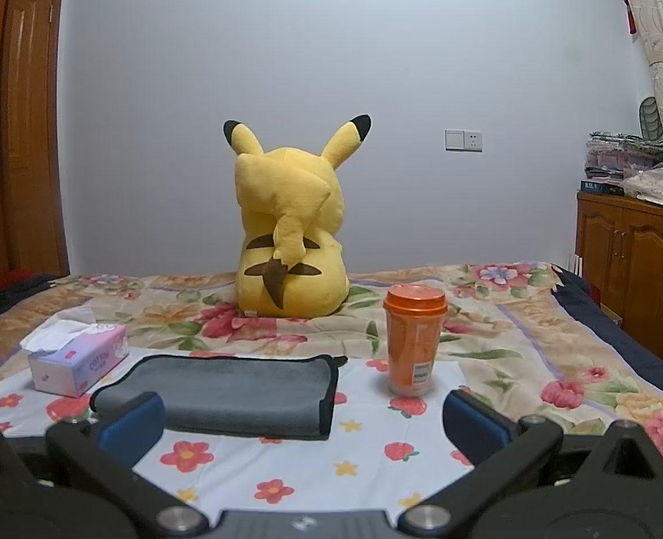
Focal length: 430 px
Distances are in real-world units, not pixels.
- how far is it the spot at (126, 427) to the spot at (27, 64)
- 222 centimeters
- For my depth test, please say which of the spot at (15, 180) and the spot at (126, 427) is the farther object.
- the spot at (15, 180)
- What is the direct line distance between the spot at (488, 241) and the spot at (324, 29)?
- 122 centimeters
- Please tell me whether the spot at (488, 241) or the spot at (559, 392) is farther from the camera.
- the spot at (488, 241)
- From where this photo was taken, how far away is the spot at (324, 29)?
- 168 centimeters
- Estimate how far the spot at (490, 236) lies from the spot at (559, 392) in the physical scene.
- 141 centimeters
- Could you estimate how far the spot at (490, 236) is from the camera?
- 186 centimeters
